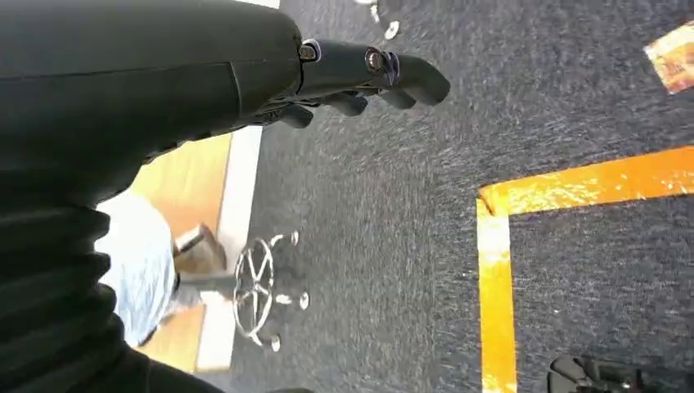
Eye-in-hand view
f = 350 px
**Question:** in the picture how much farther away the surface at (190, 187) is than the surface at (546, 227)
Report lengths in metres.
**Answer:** 0.88m

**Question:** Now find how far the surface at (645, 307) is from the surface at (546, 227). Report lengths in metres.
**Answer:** 0.17m

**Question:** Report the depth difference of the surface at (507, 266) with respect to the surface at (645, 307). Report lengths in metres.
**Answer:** 0.15m

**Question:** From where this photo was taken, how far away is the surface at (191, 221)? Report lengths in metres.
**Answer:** 1.45m

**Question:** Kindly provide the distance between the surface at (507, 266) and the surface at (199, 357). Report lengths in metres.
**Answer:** 1.26m

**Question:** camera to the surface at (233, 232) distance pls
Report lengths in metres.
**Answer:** 1.50m

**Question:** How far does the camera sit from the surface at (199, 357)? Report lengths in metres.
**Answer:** 1.37m

